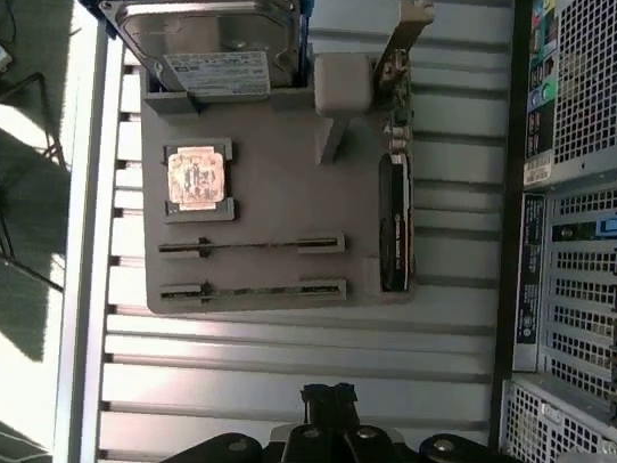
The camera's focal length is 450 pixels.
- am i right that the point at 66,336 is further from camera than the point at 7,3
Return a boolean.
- False
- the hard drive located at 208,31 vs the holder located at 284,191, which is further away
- The holder
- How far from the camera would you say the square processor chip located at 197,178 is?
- 0.350 meters
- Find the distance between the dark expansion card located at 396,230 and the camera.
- 0.293 meters
